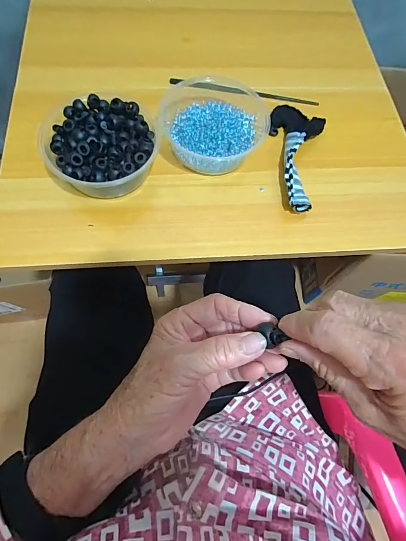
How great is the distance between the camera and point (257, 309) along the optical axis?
236 millimetres

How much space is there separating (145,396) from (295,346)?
0.10 metres

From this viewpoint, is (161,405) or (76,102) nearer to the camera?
(161,405)

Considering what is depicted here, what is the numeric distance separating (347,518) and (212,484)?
7.13 inches

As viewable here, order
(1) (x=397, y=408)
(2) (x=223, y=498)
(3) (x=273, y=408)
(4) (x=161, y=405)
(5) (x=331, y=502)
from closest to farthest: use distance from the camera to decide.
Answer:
(1) (x=397, y=408) < (4) (x=161, y=405) < (2) (x=223, y=498) < (5) (x=331, y=502) < (3) (x=273, y=408)

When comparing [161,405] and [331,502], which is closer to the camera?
[161,405]

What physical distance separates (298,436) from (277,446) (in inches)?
2.01

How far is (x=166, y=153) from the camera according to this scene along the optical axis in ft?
1.54

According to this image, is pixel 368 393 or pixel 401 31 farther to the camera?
pixel 401 31

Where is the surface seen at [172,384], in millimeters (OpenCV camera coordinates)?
(-20, 73, 212)

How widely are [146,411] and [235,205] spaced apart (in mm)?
303

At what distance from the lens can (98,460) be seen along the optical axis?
22.5 centimetres

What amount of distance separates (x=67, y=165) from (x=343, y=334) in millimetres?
367

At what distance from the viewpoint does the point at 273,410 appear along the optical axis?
1.328ft

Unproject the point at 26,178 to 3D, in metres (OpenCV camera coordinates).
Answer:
(-0.239, -0.125, 0.449)

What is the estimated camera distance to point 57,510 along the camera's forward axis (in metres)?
0.22

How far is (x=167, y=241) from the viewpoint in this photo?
0.42 m

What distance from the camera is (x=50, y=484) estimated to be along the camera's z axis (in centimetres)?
22.3

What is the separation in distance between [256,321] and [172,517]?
6.15 inches

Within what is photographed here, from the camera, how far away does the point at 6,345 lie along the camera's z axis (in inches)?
32.59

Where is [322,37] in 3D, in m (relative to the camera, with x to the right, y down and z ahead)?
(0.228, -0.444, 0.630)

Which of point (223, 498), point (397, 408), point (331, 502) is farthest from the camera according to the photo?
point (331, 502)

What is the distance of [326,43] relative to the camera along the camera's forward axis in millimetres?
624
